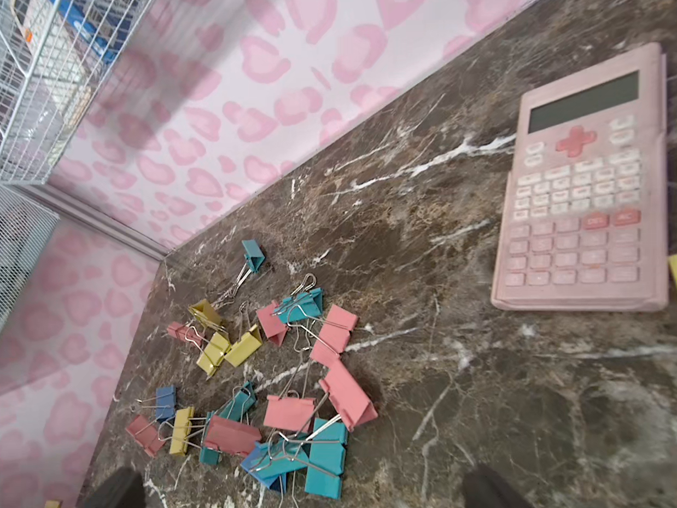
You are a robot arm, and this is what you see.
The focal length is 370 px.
Operator: Are my jaws positioned on the left of the pink clip at 350,399?
Robot: yes
Operator: With the teal clip at 251,249 as the fixed target, is the yellow clip at 247,345 moved down or up in the image?
Robot: up
Operator: Versus the pink calculator at 583,217, is the yellow clip at 247,345 further right or further left in the image?
Robot: left
Operator: In the image, does the teal clip at 251,249 appear to the left of the gripper?
Robot: yes
